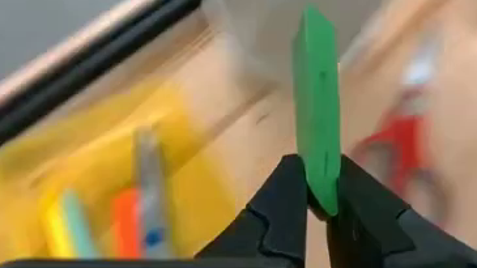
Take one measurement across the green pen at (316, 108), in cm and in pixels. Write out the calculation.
Physical span ≈ 4.5 cm
Endpoints: (314, 8), (319, 206)
Span in the image = √((319 - 314)² + (206 - 8)²) = 198 px
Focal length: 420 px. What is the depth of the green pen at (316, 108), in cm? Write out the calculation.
Depth = focal length × physical span / span in the image = 420 × 4.5 / 198 = 9.5 cm
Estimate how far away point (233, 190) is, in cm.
30.1
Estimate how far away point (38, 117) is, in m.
0.301
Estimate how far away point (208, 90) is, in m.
0.330
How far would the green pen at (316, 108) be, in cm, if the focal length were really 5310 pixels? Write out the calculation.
Depth = focal length × physical span / span in the image = 5310 × 4.5 / 198 = 120.7 cm
